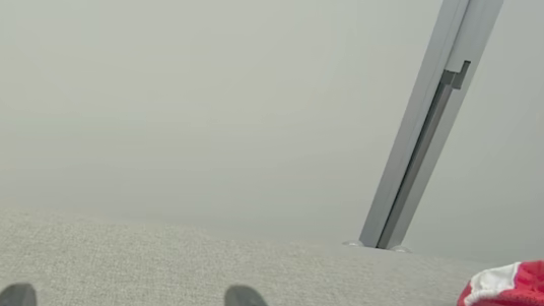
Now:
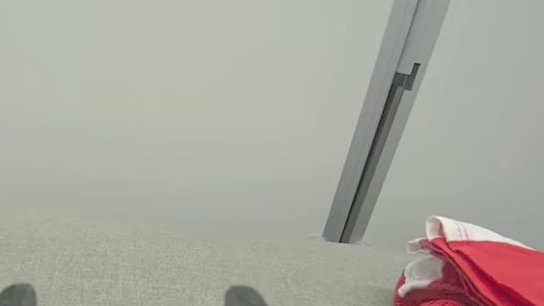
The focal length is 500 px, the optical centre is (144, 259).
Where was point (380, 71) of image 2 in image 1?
[427, 68]
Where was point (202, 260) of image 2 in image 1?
[241, 266]
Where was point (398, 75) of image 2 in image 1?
[446, 73]
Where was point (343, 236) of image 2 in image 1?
[381, 241]
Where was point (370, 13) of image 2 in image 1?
[419, 7]
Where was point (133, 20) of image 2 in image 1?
[169, 13]
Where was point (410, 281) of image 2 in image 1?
[470, 296]
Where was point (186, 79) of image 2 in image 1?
[222, 74]
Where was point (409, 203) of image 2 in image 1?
[452, 208]
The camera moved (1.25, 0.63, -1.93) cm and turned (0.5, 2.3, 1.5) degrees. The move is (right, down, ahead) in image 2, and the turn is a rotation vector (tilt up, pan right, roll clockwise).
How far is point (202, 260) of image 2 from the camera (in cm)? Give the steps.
Match in image 1: (241, 266)
Lens distortion: small
Without the rotation = (241, 266) rotated by (-0.5, -2.3, -1.5) degrees = (221, 268)
Disparity in x = 221 - 202 = 19 px
Pixels from centre = 221 - 144 = 77 px
Depth = (focal length * move right - pixels from centre * move ahead) / disparity = (500 * 1.25 - 77 * (-1.93)) / 19 = (625 - (-148.61)) / 19 = 773.61 / 19 = 40.7 cm
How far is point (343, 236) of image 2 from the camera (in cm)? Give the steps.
Match in image 1: (381, 241)
Lens distortion: small
Without the rotation = (381, 241) rotated by (-0.5, -2.3, -1.5) degrees = (356, 240)
Disparity in x = 356 - 343 = 13 px
Pixels from centre = 356 - 144 = 212 px
Depth = (focal length * move right - pixels from centre * move ahead) / disparity = (500 * 1.25 - 212 * (-1.93)) / 13 = (625 - (-409.16)) / 13 = 1034.16 / 13 = 79.6 cm
